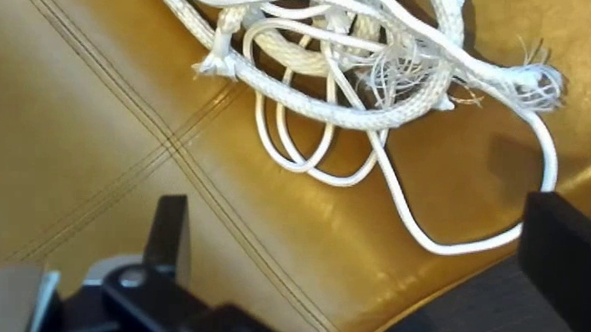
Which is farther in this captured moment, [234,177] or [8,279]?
[234,177]

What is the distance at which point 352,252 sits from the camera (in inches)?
17.89

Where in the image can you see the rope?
(356, 118)

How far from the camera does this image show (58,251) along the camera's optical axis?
1.269ft

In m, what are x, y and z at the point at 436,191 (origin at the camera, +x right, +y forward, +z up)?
(0.095, 0.427, -0.017)

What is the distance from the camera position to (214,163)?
1.530ft

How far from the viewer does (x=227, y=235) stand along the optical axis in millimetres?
467

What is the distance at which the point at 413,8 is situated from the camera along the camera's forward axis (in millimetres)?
387

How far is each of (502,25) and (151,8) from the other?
243 millimetres

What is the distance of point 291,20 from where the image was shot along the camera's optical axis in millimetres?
411

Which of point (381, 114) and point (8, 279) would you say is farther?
point (381, 114)

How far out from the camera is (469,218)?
42.6 centimetres

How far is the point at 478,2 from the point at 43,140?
298 mm

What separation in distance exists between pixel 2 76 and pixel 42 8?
0.066 meters

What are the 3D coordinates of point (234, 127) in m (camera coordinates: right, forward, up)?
(-0.046, 0.457, 0.029)

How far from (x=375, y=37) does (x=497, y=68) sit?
77 millimetres

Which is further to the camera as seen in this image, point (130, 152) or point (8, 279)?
point (130, 152)

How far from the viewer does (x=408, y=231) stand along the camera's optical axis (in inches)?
17.19
